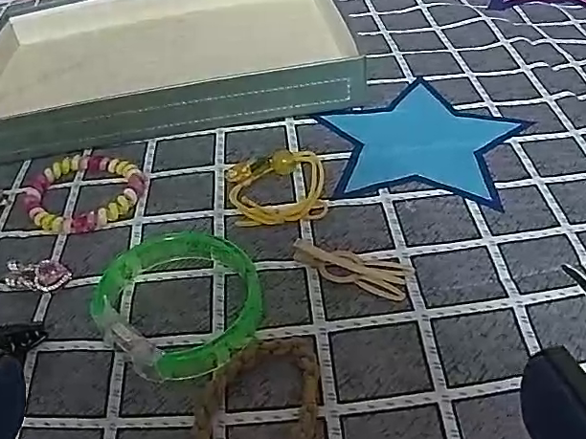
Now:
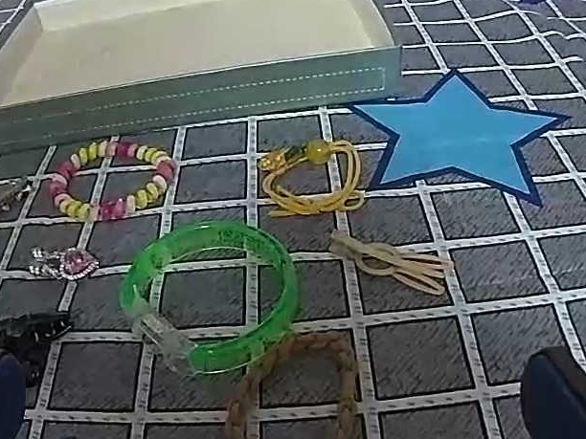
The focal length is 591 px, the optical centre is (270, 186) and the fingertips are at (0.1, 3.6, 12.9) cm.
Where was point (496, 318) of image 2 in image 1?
[456, 322]
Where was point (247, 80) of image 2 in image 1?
[216, 93]
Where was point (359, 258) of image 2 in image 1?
[323, 266]
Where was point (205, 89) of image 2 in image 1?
[174, 102]
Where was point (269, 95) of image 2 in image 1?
[237, 107]
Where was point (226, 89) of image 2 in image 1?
[195, 102]
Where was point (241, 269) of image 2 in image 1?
[209, 278]
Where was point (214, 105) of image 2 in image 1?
[183, 118]
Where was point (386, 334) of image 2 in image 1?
[348, 339]
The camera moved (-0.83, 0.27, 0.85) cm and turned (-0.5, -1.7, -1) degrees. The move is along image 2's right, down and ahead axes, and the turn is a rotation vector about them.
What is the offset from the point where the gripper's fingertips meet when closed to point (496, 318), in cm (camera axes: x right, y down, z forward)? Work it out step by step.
Match in image 1: (456, 322)
Lens distortion: too large to triangulate
Depth by eye ≈ 22.3 cm
Right of the camera ≈ 9.2 cm
Down from the camera ≈ 5.3 cm
Offset = (right, down, depth) − fingertips = (9.2, 5.3, 22.3) − (0.1, 3.6, 12.9) = (9.1, 1.7, 9.4) cm
If I closed now, would that point be between the fingertips? no
